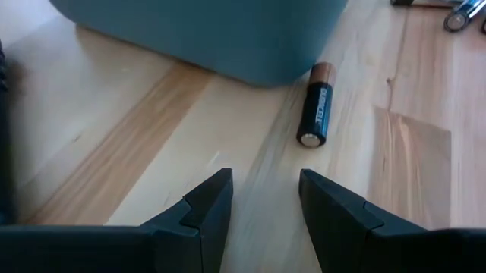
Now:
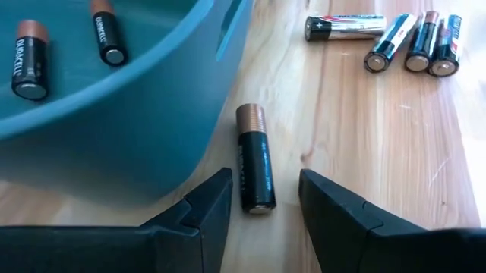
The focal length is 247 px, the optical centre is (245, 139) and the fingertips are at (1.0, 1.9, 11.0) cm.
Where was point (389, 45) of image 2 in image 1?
[471, 7]
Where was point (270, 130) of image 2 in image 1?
[362, 59]
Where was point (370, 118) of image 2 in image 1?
[446, 66]
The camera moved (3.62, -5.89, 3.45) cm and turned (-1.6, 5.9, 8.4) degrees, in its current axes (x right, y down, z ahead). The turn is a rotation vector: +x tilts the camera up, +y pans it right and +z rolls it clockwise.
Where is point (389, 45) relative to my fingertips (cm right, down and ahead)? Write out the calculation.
In image 1: (471, 7)
Lens distortion: small
Corrected for the turn = (471, 7) rotated by (1.6, -5.9, -8.4) degrees = (411, -19)
Parallax in y = -19 − 45 = -64 px
Pixels from centre = -19 − 139 = -158 px
Depth = (focal length × move down − pixels from centre × move ahead) ÷ parallax = (247 × (-5.89) − (-158) × 3.45) ÷ (-64) = (-1454.83 − (-545.1)) ÷ (-64) = -909.73 ÷ (-64) = 14.2 cm
Right of the camera ≈ 8.5 cm
Down from the camera ≈ -5.5 cm
From the fingertips = (right, down, depth) − fingertips = (8.5, -5.5, 14.2) − (1.0, 1.9, 11.0) = (7.5, -7.4, 3.2) cm
Is that point where the fingertips would close? no
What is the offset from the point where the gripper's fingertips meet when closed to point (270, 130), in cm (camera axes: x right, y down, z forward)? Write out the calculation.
In image 1: (362, 59)
Lens distortion: small
Corrected for the turn = (362, 59) rotated by (1.6, -5.9, -8.4) degrees = (320, 41)
Parallax in y = 41 − 130 = -89 px
Pixels from centre = 41 − 139 = -98 px
Depth = (focal length × move down − pixels from centre × move ahead) ÷ parallax = (247 × (-5.89) − (-98) × 3.45) ÷ (-89) = (-1454.83 − (-338.1)) ÷ (-89) = -1116.73 ÷ (-89) = 12.5 cm
Right of the camera = (x − centre x) × depth ÷ focal length = (270 − 245) × 12.5 ÷ 247 = 1.3 cm
Down from the camera = (y − centre y) × depth ÷ focal length = (130 − 139) × 12.5 ÷ 247 = -0.5 cm
From the fingertips = (right, down, depth) − fingertips = (1.3, -0.5, 12.5) − (1.0, 1.9, 11.0) = (0.3, -2.4, 1.5) cm
Is that point where the fingertips would close? no
